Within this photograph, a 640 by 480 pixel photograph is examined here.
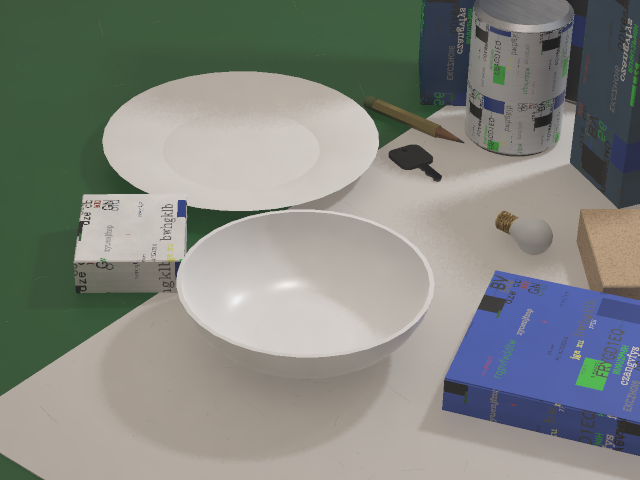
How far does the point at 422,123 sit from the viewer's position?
4.339ft

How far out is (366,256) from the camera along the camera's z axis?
3.741 feet

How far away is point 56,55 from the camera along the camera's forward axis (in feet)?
4.674

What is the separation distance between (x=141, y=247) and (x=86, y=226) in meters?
0.046

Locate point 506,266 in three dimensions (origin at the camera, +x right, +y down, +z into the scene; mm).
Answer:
(127, 18, 1179)

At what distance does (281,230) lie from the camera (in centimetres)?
114.8

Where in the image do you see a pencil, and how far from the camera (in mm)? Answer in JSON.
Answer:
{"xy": [408, 119], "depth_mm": 1330}

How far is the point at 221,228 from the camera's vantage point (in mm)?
1128

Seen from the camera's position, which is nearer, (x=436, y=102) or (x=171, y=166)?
(x=171, y=166)

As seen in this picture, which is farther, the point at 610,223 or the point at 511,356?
the point at 610,223

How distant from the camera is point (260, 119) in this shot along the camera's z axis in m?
1.332

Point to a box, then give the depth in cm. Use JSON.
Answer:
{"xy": [130, 243], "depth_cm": 114.7}

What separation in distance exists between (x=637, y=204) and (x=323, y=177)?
228 mm

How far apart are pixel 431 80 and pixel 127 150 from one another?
0.249 m

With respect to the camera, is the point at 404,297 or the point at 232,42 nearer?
the point at 404,297

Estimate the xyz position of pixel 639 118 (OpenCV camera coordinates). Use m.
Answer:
(0.223, -0.085, 1.203)

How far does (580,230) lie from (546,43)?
148 mm

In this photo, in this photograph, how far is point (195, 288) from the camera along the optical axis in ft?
3.612

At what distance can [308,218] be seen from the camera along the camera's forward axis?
45.20 inches
